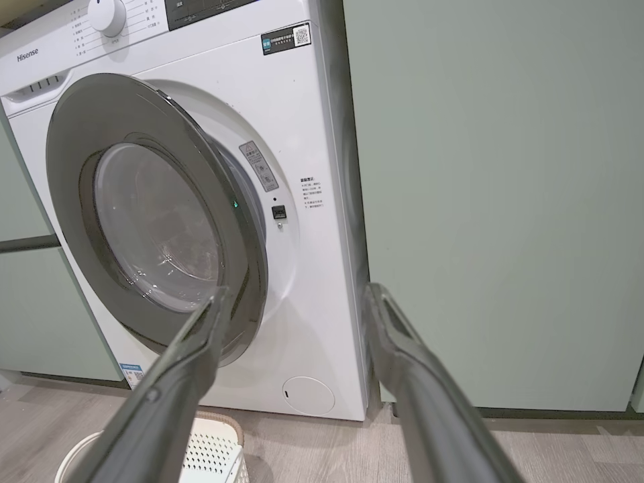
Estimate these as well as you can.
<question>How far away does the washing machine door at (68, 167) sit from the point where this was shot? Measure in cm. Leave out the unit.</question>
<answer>53.8</answer>
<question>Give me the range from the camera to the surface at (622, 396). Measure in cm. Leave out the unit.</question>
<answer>55.3</answer>
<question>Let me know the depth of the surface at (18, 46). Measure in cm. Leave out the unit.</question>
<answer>50.4</answer>
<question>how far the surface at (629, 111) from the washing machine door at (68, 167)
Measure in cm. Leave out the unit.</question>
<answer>83.4</answer>
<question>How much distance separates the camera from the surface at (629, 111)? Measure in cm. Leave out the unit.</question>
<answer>40.4</answer>
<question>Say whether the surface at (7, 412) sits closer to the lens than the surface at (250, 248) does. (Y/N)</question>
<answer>N</answer>
